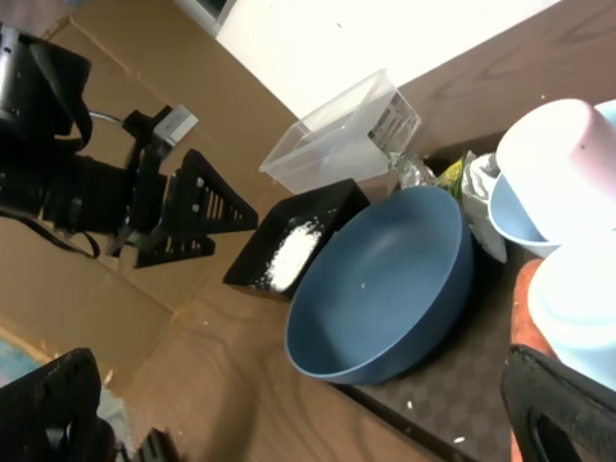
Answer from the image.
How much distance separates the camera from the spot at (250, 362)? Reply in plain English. 0.538 meters, roughly.
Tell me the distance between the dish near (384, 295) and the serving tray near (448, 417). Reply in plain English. approx 0.147 meters
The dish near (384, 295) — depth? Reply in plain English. It's roughly 0.409 meters from the lens.
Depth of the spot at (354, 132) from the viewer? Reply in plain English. It's about 0.566 meters away.
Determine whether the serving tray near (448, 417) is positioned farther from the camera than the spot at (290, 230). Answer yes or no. no
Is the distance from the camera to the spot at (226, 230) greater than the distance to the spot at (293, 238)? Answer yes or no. no
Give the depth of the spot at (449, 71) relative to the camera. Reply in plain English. The camera is 0.673 meters from the spot at (449, 71).
